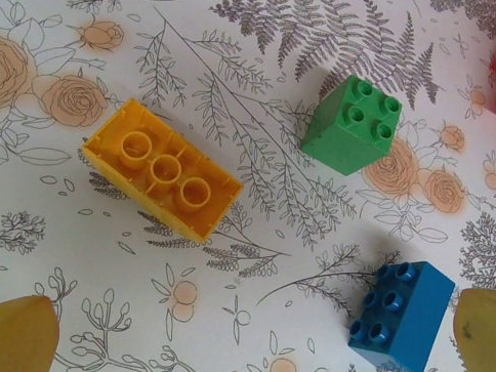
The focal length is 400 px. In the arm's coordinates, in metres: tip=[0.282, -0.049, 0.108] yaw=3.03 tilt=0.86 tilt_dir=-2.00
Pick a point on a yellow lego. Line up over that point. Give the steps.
Yellow lego: at (163, 167)
Spot straight below the gripper: (182, 313)
Offset right in the image: about -0.015 m
Offset up in the image: about 0.061 m
Image right, in the arm's axes = (cos(yaw), sin(yaw)) = (cos(3.03), sin(3.03)) = (-0.994, 0.111)
Image up, in the arm's axes = (-sin(yaw), cos(yaw)) = (-0.111, -0.994)
Move = offset right * image right + offset up * image up = -0.015 * (-0.994, 0.111) + 0.061 * (-0.111, -0.994) = (0.008, -0.062) m
Target = tip + move = (0.282, -0.049) + (0.008, -0.062) = (0.290, -0.111) m
Length of the move = sqrt(0.008^2 + (-0.062)^2) = 0.063 m
Lined up already (within 0.02 m)? 0.063 >= 0.02, so no
